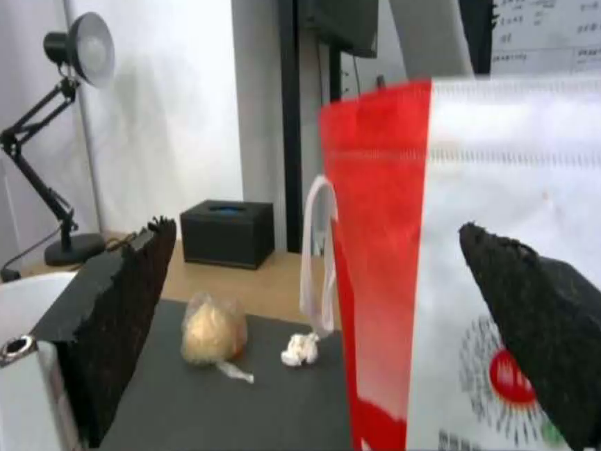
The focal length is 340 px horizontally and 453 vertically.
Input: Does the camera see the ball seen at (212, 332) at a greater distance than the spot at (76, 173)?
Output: no
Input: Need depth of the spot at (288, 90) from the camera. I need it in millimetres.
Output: Its depth is about 905 mm.
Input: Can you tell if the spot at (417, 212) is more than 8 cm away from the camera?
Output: yes
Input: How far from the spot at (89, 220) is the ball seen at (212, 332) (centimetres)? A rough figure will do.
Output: I get 85 cm.
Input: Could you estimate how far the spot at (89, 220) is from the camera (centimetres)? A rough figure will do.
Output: It's roughly 110 cm from the lens.
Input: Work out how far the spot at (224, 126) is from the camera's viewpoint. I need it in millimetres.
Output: Roughly 885 mm.
